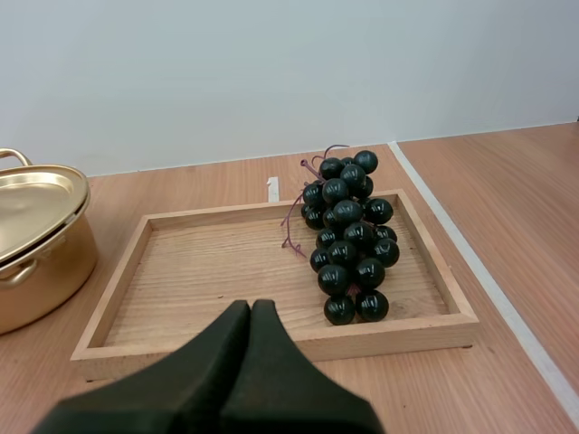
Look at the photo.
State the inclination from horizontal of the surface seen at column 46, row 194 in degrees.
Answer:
Approx. 10 deg.
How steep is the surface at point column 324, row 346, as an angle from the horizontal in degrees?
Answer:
Approx. 83 deg.
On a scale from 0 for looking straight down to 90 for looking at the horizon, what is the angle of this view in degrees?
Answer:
Approx. 54 deg.
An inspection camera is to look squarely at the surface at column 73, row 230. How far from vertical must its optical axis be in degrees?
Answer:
Approx. 66 deg.
